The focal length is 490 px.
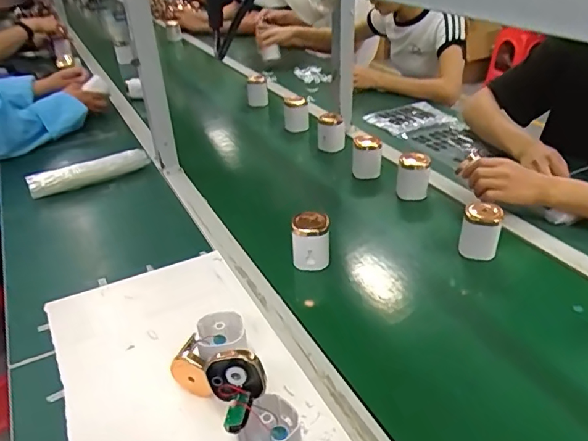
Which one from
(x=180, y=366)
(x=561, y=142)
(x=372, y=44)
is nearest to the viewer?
(x=180, y=366)

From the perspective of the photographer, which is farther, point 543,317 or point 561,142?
point 561,142

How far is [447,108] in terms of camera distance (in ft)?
4.299

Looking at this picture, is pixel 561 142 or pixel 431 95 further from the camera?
pixel 431 95

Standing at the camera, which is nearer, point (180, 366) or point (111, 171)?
point (180, 366)

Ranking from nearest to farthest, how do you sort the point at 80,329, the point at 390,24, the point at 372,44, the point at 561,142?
1. the point at 80,329
2. the point at 561,142
3. the point at 390,24
4. the point at 372,44

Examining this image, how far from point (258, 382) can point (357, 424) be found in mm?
121

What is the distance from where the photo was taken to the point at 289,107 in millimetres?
1176

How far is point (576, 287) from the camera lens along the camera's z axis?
2.151 feet

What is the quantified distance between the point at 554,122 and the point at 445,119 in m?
0.258

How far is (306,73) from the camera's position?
1594mm

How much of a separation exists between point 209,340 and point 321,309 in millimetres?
276

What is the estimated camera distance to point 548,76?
3.512 ft

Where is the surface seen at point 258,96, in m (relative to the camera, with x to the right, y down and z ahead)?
(-0.100, -0.349, 1.399)

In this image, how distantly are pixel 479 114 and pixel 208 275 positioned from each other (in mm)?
733

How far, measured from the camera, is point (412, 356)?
75.7cm

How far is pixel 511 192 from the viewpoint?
2.571 feet

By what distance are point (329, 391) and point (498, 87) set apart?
881 millimetres

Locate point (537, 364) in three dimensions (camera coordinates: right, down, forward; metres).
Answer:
(0.345, 0.204, 0.672)

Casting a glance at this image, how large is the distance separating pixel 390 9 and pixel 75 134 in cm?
97.8

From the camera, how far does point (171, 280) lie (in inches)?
28.74

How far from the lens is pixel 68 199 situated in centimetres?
100.3

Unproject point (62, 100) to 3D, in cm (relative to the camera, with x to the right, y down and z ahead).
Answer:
(-57.2, -29.7, 124.3)
